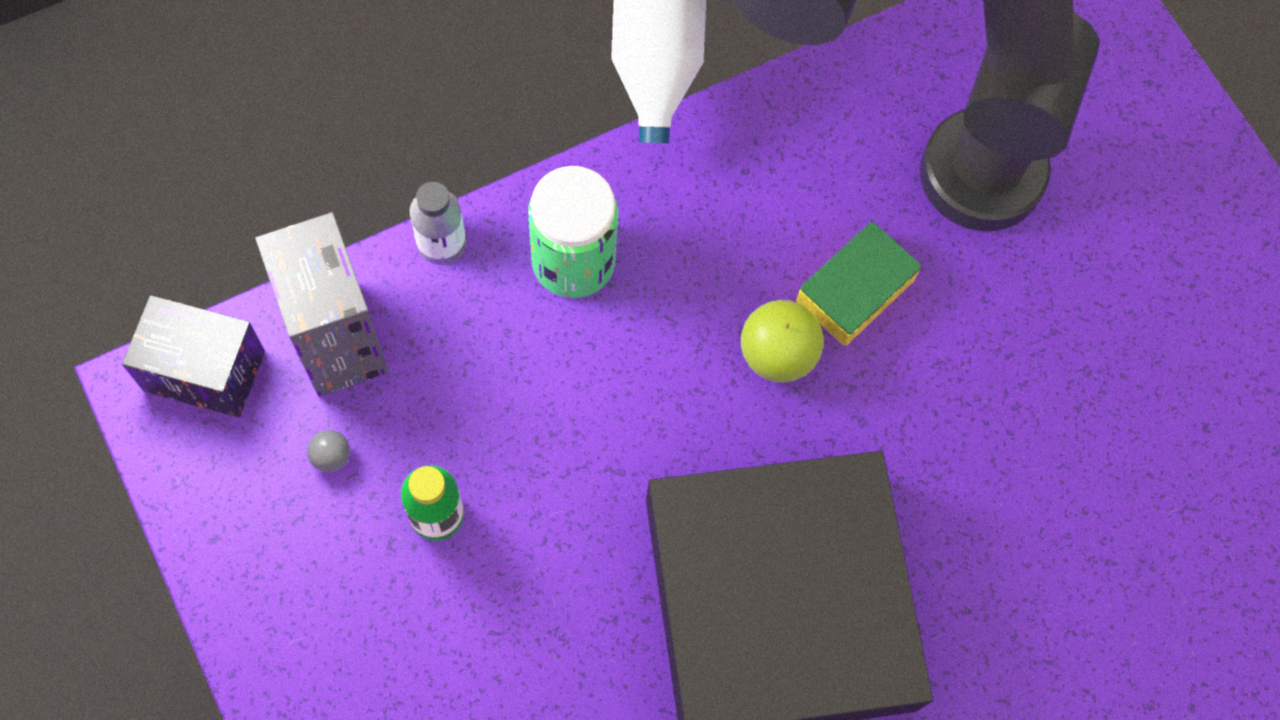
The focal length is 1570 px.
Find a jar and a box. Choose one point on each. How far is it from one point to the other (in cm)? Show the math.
Jar: pixel (573, 231), depth ≈ 141.1 cm
Box: pixel (194, 356), depth ≈ 141.6 cm
Difference in the image plane ≈ 36.0 cm
Depth difference = 141.6 - 141.1 = 0.5 cm
Straight-line distance = sqrt(difference in the image plane^2 + depth difference^2) = sqrt(36.0^2 + 0.5^2) = 36.0 cm
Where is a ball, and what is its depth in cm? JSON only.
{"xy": [328, 451], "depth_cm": 143.1}
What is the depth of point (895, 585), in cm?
137.3
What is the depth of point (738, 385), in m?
1.51
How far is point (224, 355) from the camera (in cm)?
141.8
